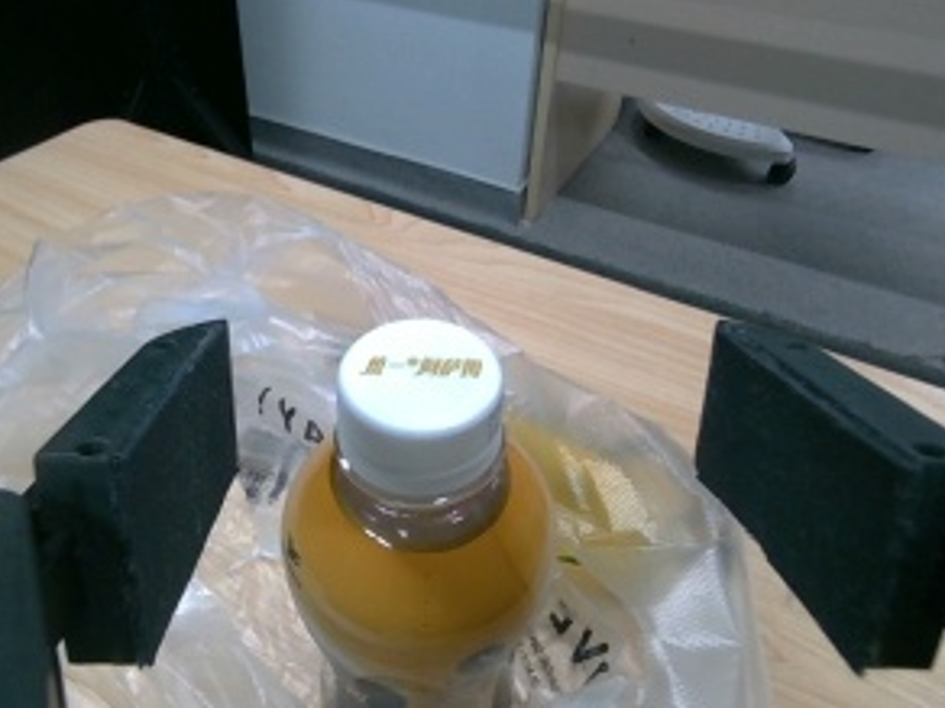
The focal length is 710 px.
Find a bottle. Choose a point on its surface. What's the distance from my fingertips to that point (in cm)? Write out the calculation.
Where the fingertips would meet: pixel (462, 360), depth: about 11.2 cm
Bottle: pixel (419, 557), depth: about 13.0 cm
Forward = object depth - fingertip depth = 13.0 - 11.2 = 1.8 cm
Right of the fingertips: about -0.6 cm
Down from the fingertips: about 3.8 cm
Distance = sqrt(forward^2 + right^2 + down^2) = sqrt(1.8^2 + (-0.6)^2 + 3.8^2) = 4.2 cm
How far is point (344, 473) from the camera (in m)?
0.135
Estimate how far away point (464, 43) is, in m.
1.372
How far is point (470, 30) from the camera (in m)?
1.351
